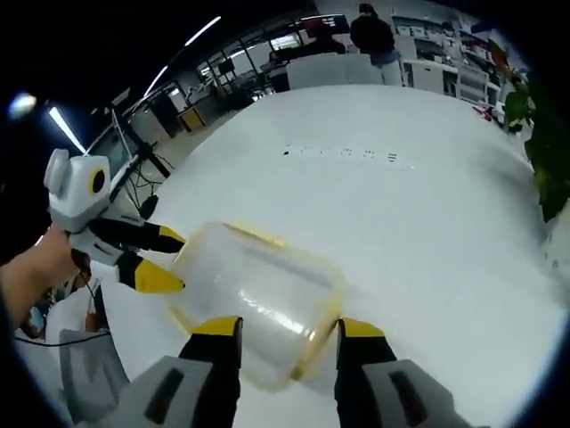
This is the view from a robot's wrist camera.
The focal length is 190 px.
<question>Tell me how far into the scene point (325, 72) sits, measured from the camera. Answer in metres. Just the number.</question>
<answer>0.651</answer>
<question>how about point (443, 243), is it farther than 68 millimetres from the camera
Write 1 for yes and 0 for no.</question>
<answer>1</answer>
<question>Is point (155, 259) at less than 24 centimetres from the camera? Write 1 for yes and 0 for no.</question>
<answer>0</answer>
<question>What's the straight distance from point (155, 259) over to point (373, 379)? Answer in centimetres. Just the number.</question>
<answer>42.1</answer>
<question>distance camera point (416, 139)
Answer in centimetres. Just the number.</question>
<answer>27.4</answer>
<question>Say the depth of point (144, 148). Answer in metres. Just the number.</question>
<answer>0.612</answer>
